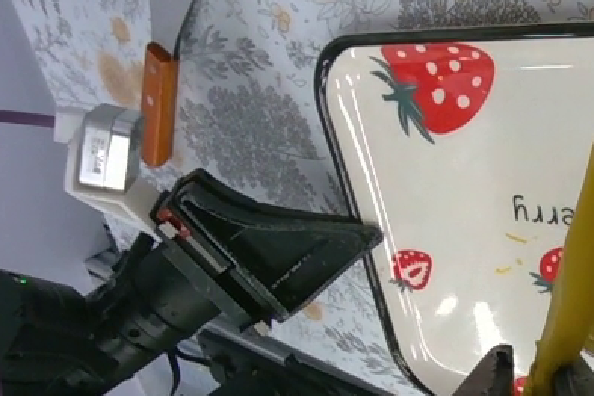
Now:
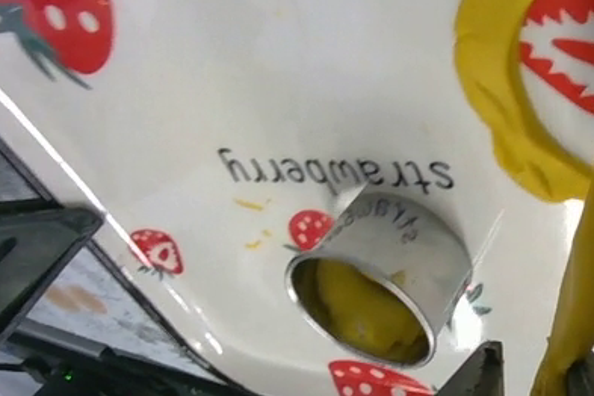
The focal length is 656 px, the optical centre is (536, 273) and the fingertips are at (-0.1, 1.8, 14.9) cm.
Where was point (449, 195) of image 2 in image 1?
out of view
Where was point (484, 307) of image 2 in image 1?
out of view
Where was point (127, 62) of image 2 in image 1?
[473, 130]
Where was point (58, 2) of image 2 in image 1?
[447, 87]
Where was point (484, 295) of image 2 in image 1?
out of view
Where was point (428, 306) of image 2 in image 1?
out of view
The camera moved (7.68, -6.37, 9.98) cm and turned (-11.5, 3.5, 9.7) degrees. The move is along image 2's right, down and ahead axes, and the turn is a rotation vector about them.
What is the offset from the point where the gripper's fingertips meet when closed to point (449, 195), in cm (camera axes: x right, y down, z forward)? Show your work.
Same point in image 1: out of view, so can't triangulate
Depth ≈ 22.6 cm
Right of the camera = (x − centre x) × depth / focal length = (449 − 536) × 22.6 / 656 = -3.0 cm
Down from the camera = (y − centre y) × depth / focal length = (195 − 273) × 22.6 / 656 = -2.7 cm
Offset = (right, down, depth) − fingertips = (-3.0, -2.7, 22.6) − (-0.1, 1.8, 14.9) = (-2.9, -4.5, 7.7) cm
If I closed now, would that point be between the fingertips? no
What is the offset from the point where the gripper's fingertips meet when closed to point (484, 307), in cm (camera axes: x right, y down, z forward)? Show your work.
Same point in image 1: out of view, so can't triangulate
Depth ≈ 26.6 cm
Right of the camera = (x − centre x) × depth / focal length = (484 − 536) × 26.6 / 656 = -2.1 cm
Down from the camera = (y − centre y) × depth / focal length = (307 − 273) × 26.6 / 656 = 1.4 cm
Offset = (right, down, depth) − fingertips = (-2.1, 1.4, 26.6) − (-0.1, 1.8, 14.9) = (-2.0, -0.4, 11.7) cm
If I closed now, would that point be between the fingertips? no
